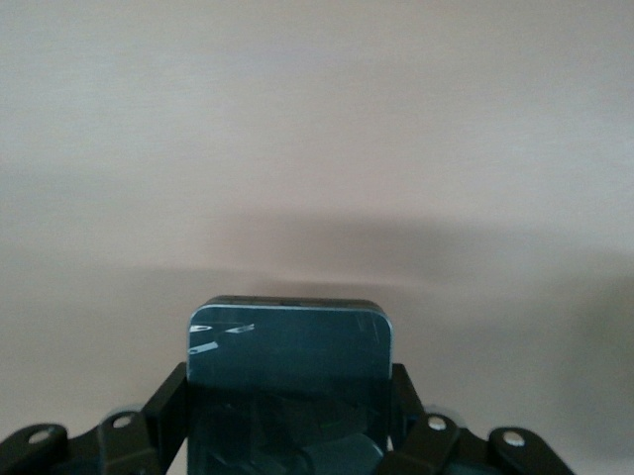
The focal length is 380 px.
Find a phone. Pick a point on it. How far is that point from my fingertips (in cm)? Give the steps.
Where the fingertips would meet: at (294, 378), depth ≈ 16.4 cm
Phone: at (289, 375), depth ≈ 13.8 cm
Ahead = object depth - fingertip depth = 13.8 - 16.4 = -2.6 cm
Right of the fingertips ≈ 0.0 cm
Down from the fingertips ≈ -1.0 cm
Straight-line distance = √(ahead² + right² + down²) = √((-2.6)² + 0.0² + (-1.0)²) = 2.8 cm
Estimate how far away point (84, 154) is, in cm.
19.7
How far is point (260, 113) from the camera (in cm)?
19.9
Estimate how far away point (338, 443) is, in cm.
14.0
